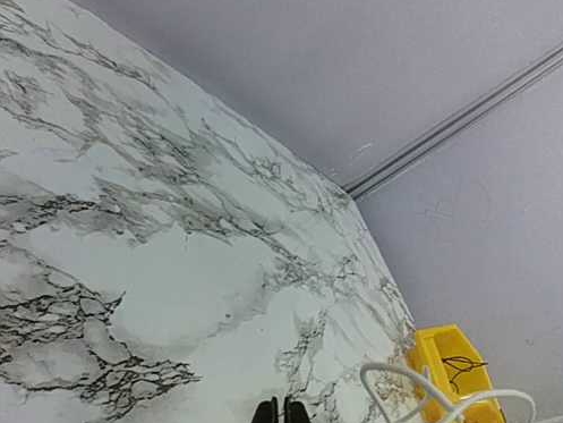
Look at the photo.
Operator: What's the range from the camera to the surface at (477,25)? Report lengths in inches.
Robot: ~20.5 inches
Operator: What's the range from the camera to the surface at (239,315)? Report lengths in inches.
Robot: ~9.6 inches
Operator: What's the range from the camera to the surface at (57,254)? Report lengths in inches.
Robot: ~6.0 inches
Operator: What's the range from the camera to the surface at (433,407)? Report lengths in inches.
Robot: ~16.3 inches
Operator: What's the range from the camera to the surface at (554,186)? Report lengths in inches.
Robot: ~23.9 inches
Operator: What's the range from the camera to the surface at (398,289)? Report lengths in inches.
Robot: ~26.8 inches
